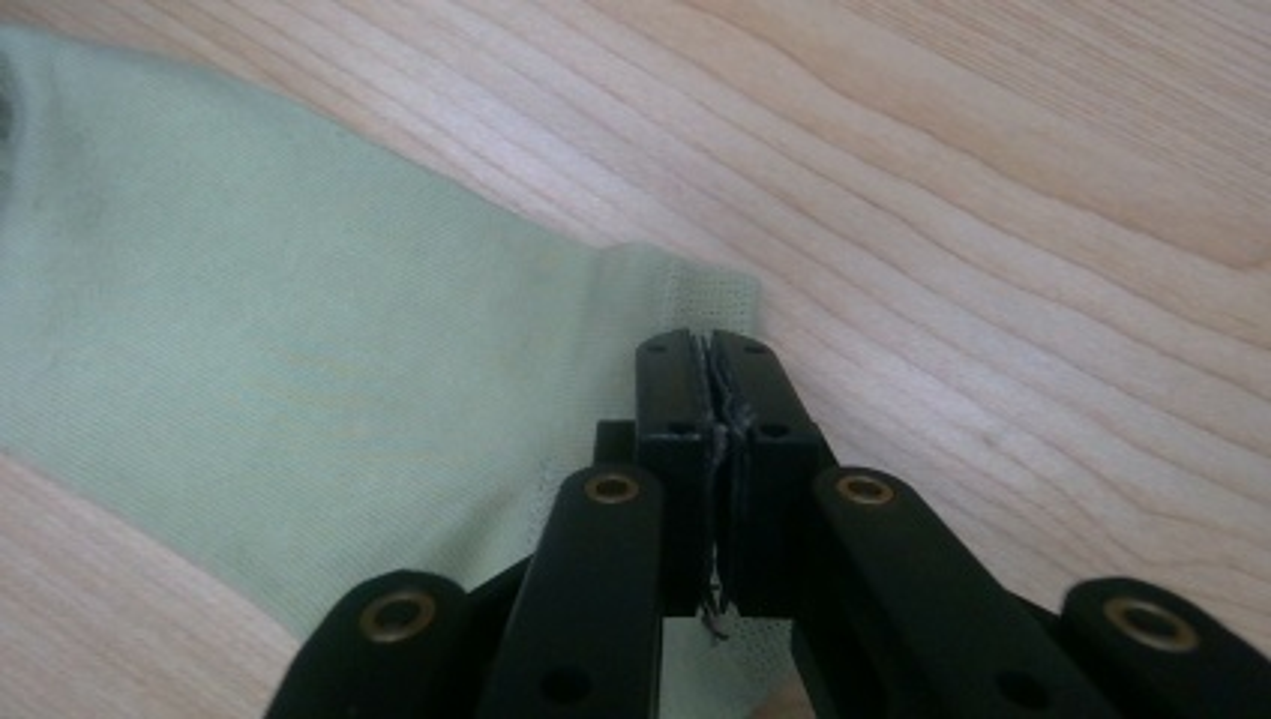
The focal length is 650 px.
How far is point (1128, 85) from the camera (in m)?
0.139
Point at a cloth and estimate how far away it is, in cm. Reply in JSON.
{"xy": [316, 352], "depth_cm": 11.6}
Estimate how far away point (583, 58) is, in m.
0.134
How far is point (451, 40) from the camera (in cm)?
13.4
